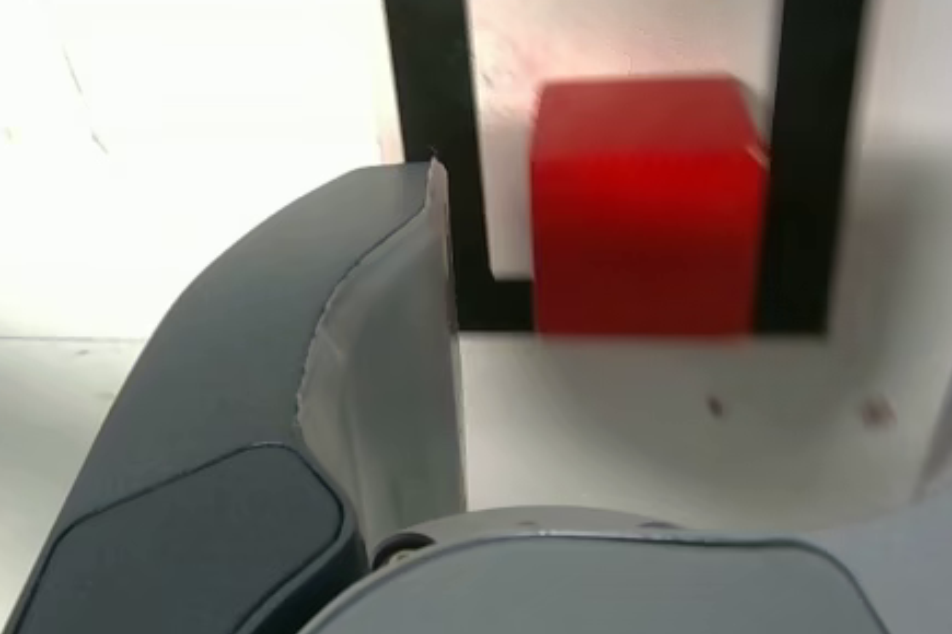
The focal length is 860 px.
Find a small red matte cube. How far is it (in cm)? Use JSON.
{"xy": [648, 167], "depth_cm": 14.8}
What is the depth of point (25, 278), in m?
0.24
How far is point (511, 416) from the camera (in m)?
0.23
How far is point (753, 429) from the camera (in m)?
0.22
